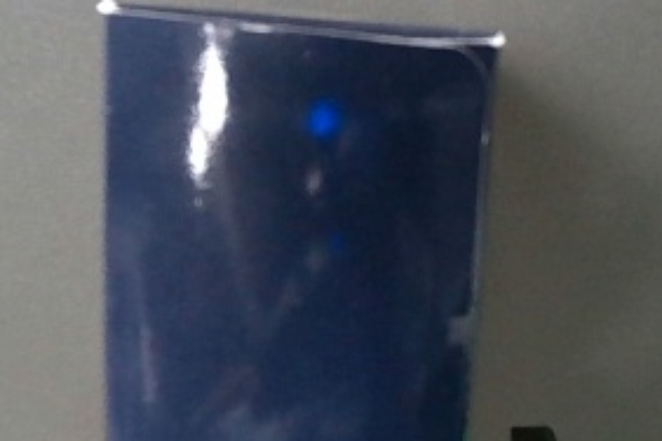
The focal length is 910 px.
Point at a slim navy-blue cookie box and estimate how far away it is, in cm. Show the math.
Location: (296, 160)
Edge pixels: (107, 343), (468, 372)
Apparent size = √((468 - 107)² + (372 - 343)²) = 362 px
Actual size ≈ 4.2 cm
Depth = focal length · actual size / apparent size = 910 · 4.2 / 362 = 10.6 cm
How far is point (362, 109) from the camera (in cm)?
9.7
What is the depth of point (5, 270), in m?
0.224
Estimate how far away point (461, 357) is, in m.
0.102
